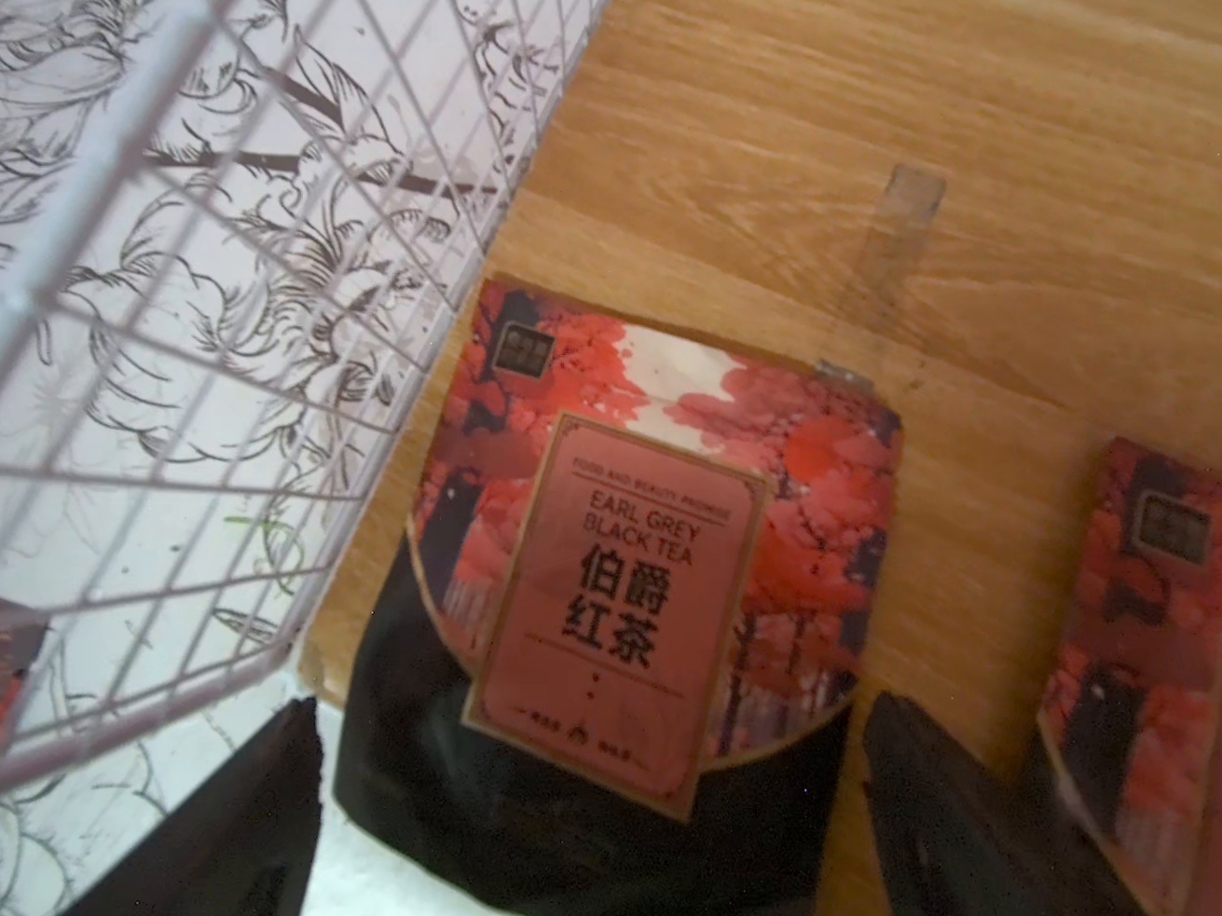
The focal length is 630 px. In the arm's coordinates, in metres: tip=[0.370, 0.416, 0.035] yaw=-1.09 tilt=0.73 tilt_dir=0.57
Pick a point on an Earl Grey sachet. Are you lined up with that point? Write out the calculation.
Earl Grey sachet: pixel (635, 571)
Going straight down, the gripper lands at: (599, 730)
Offset right in the picture ≈ 0.006 m
Offset up in the picture ≈ 0.023 m
Picture right, in the arm's axes = (cos(yaw), sin(yaw)) = (cos(-1.09), sin(-1.09)) = (0.462, -0.887)
Picture up, in the arm's axes = (-sin(yaw), cos(yaw)) = (0.887, 0.462)
Move = offset right × picture right + offset up × picture up = 0.006 × (0.462, -0.887) + 0.023 × (0.887, 0.462) = (0.023, 0.005) m
Target = tip + move = (0.370, 0.416) + (0.023, 0.005) = (0.393, 0.421) m
Length of the move = √(0.023² + 0.005²) = 0.024 m
Lined up (within 0.02 m)? 0.024 ≥ 0.02, so no
